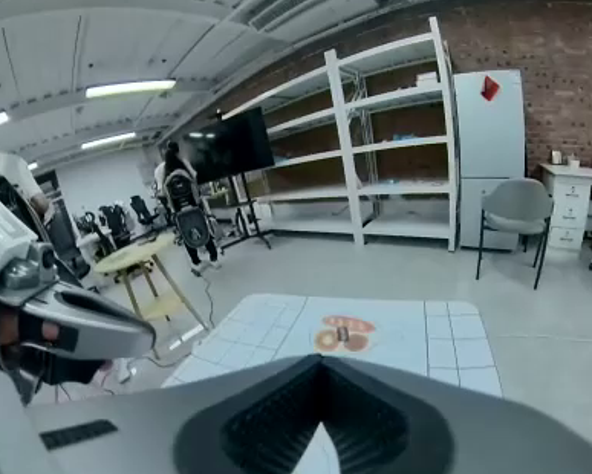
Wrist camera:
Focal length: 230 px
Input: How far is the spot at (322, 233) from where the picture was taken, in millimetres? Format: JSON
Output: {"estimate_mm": 3049}
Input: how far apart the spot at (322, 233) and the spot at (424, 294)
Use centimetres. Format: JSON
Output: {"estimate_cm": 177.7}
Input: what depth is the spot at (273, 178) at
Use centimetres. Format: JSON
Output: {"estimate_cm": 376.7}
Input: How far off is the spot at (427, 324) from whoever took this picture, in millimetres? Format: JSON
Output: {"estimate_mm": 396}
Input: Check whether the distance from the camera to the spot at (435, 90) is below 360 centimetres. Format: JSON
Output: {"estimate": true}
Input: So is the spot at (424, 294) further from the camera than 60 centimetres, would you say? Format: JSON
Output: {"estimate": true}
